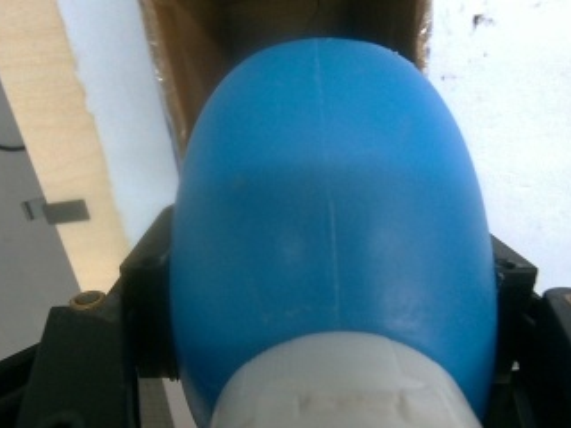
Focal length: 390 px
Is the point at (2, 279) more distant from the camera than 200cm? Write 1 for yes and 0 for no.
0

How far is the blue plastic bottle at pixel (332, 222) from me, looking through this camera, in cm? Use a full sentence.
From the lens, the blue plastic bottle at pixel (332, 222) is about 6.5cm away.

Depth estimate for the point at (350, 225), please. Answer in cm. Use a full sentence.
The point at (350, 225) lies at roughly 6.5cm from the camera.

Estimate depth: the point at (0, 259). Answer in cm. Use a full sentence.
The scene depth at the point at (0, 259) is 104.6cm.

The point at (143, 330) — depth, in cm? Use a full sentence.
The estimated depth of the point at (143, 330) from the camera is 7.8cm.

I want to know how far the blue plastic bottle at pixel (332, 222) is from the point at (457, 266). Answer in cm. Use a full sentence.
The distance from the blue plastic bottle at pixel (332, 222) to the point at (457, 266) is 2.4cm.

